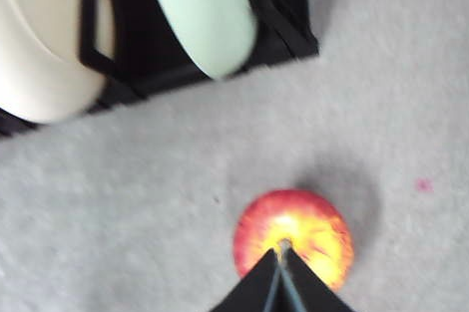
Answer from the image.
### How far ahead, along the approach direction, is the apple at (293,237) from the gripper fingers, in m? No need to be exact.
The remaining forward travel before the fingers are even with the apple at (293,237) is 0.12 metres.

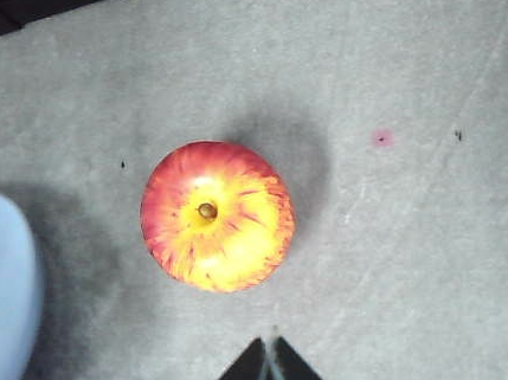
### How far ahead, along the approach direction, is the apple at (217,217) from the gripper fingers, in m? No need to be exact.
The remaining forward travel before the fingers are even with the apple at (217,217) is 0.12 metres.

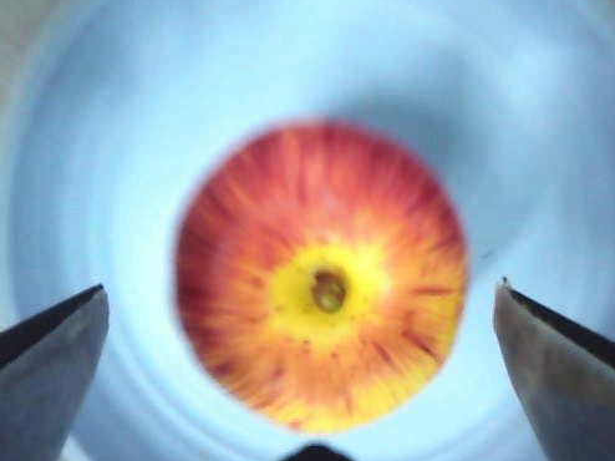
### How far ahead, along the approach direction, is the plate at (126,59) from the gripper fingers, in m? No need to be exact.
The remaining forward travel before the fingers are even with the plate at (126,59) is 0.08 metres.

